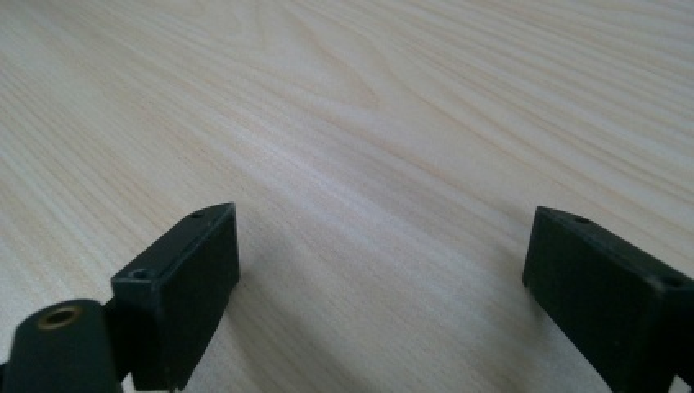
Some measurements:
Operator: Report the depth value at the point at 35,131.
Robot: approximately 127 millimetres
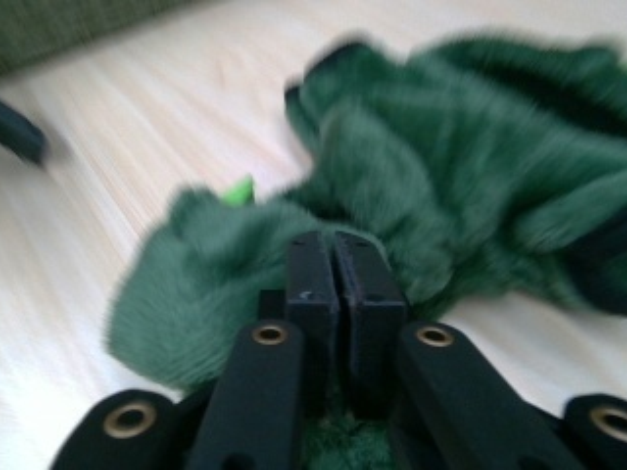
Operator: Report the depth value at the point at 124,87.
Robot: approximately 250 millimetres
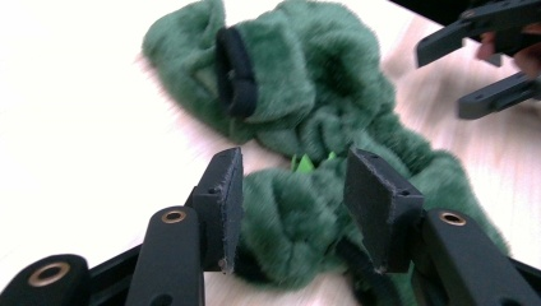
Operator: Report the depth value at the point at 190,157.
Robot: approximately 178 millimetres
